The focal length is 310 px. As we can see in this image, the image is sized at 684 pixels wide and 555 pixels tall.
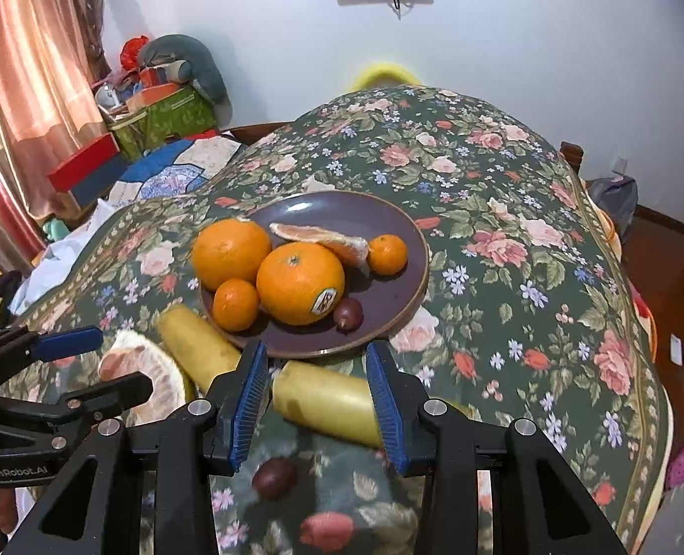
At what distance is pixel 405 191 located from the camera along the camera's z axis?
36.1cm

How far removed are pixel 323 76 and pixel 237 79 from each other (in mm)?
494

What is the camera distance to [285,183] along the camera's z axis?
411mm

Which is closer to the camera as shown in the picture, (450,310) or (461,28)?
(450,310)

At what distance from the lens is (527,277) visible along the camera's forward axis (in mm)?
237

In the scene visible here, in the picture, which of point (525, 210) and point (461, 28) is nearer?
point (525, 210)

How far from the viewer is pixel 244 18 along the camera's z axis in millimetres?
1067

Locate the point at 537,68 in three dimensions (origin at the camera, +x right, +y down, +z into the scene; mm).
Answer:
(870, -885, 897)

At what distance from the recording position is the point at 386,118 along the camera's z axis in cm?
47.9

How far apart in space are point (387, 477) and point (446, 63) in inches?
56.80

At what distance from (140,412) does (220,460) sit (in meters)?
0.159

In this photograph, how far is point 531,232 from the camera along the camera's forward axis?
0.286m

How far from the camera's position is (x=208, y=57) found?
120.0cm

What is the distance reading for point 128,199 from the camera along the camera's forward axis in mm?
782

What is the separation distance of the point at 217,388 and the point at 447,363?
0.501ft

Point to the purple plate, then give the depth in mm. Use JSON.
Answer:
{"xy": [403, 224], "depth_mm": 275}

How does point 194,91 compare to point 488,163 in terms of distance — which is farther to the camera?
point 194,91

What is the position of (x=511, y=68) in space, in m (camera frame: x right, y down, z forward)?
(0.756, -0.885, 0.954)
